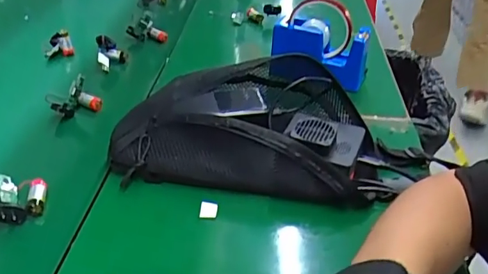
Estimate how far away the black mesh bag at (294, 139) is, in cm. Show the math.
Edges: (112, 130), (441, 161)
Real span ≈ 35.9 cm
Span in the image = √((441 - 112)² + (161 - 130)²) = 330 px
Focal length ≈ 480 px
Depth = focal length × real span / span in the image = 480 × 35.9 / 330 = 52.2 cm
